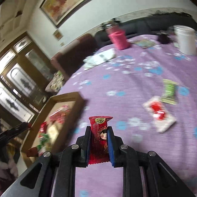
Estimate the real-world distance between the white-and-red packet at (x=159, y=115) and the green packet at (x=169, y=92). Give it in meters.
Close to 0.058 m.
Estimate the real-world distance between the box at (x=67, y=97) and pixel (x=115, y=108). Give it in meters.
Close to 0.199 m.
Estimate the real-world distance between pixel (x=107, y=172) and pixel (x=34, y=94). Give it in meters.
Close to 3.232 m.
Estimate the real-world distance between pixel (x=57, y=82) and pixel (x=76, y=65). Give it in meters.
Close to 0.730 m.
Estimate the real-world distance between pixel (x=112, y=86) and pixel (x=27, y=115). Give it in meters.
Close to 3.107 m.
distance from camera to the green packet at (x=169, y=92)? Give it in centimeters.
Around 15.2 cm.
